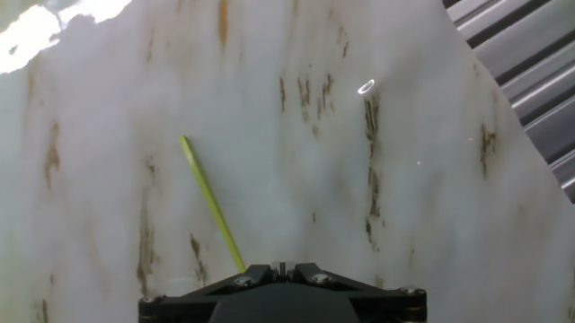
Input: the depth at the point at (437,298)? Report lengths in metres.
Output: 0.338
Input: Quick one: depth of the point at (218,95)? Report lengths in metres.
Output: 0.337
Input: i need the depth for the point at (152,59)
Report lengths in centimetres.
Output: 33.7
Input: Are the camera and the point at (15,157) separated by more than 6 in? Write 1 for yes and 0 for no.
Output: 1
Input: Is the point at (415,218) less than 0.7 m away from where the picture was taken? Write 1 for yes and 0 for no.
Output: 1
